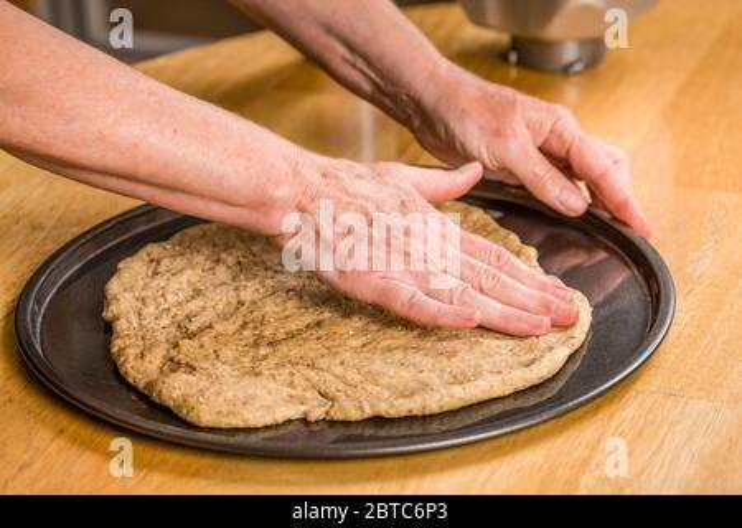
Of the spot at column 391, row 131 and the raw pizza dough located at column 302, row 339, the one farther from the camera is the spot at column 391, row 131.
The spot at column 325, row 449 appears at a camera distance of 947 mm.
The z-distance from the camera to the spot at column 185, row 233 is 1176 mm.
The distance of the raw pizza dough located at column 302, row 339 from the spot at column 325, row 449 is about 115 mm.
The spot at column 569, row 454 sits 965 mm from the camera.
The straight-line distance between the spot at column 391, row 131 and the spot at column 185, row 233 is 251 mm.
